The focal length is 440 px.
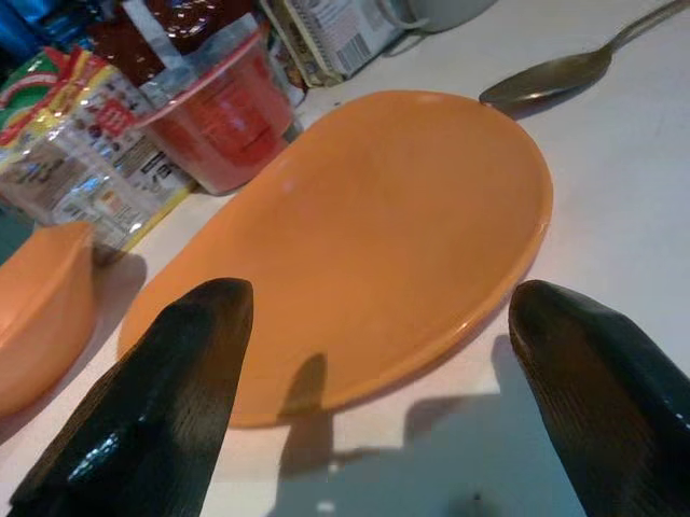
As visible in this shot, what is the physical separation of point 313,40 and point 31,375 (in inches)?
13.43

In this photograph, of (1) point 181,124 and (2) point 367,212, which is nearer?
(2) point 367,212

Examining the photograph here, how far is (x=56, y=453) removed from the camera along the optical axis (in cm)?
5.5

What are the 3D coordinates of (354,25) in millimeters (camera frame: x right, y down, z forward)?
(6, -209, 395)

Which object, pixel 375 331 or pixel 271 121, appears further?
pixel 271 121

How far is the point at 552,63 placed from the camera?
0.778 feet

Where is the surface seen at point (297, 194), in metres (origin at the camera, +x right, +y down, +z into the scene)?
(-0.034, -0.042, 0.295)

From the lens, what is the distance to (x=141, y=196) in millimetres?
410

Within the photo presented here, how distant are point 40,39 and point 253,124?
29.1 cm

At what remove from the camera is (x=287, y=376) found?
17.4cm

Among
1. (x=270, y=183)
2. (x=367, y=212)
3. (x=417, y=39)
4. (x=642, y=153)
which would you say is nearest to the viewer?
(x=642, y=153)

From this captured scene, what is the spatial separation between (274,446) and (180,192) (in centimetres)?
33.0

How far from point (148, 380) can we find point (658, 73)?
0.761 ft

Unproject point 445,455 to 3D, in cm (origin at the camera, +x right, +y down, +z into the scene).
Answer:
(2.8, 5.7, 12.6)

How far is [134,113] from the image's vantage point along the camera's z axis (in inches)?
15.37

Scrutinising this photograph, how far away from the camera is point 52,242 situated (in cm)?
36.1

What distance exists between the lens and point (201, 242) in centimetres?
29.8

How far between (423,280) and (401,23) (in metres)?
0.323

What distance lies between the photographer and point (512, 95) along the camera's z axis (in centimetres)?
22.5

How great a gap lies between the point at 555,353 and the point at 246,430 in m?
0.131

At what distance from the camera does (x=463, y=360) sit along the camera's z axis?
0.143m

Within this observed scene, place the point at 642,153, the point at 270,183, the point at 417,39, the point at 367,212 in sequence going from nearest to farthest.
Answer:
the point at 642,153 < the point at 367,212 < the point at 270,183 < the point at 417,39
